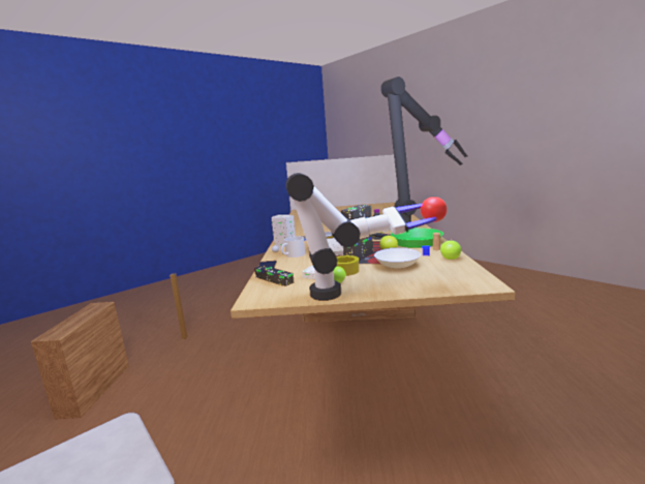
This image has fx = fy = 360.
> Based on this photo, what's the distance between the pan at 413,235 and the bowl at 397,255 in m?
0.38 m
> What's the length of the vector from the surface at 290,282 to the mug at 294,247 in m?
0.34 m
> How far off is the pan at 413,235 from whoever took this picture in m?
1.80 m
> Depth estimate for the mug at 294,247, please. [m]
1.62 m
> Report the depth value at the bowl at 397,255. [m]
1.47 m
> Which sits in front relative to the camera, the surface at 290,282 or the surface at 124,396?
the surface at 290,282
